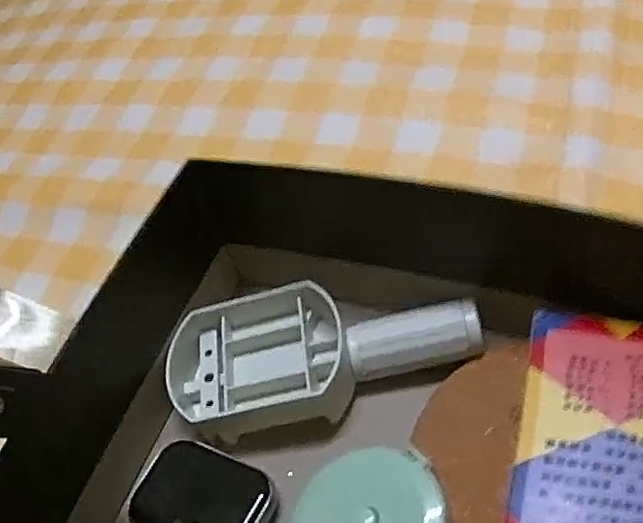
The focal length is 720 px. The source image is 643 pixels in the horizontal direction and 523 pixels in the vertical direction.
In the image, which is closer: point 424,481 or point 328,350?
point 424,481

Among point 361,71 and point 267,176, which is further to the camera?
point 361,71

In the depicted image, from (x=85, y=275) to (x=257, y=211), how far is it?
0.361 ft

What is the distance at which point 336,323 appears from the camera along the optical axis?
0.813ft

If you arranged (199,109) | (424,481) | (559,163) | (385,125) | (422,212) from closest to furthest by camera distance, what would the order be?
(424,481), (422,212), (559,163), (385,125), (199,109)

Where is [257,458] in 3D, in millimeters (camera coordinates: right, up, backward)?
(-22, -69, -244)

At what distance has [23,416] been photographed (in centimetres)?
18.6

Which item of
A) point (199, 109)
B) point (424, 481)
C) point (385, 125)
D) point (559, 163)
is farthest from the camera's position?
point (199, 109)

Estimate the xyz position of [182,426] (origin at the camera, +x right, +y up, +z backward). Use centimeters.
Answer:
(-5.1, -6.0, -25.7)

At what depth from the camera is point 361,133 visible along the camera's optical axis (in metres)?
0.339

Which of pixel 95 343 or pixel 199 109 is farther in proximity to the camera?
pixel 199 109

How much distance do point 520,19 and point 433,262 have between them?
191 millimetres

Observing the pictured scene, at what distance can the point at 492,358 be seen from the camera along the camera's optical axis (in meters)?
0.243

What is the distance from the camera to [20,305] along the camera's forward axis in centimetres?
31.0

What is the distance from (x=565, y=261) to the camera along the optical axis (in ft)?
0.721

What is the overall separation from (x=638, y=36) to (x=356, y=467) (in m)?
0.274

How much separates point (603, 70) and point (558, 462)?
0.216m

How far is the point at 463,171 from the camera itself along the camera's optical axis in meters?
0.312

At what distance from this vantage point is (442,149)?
1.056ft

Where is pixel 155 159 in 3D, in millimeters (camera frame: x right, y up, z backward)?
(-84, 54, -361)

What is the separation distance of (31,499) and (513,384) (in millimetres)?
160

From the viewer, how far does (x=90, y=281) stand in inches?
12.60

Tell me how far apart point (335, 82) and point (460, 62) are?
0.211 feet
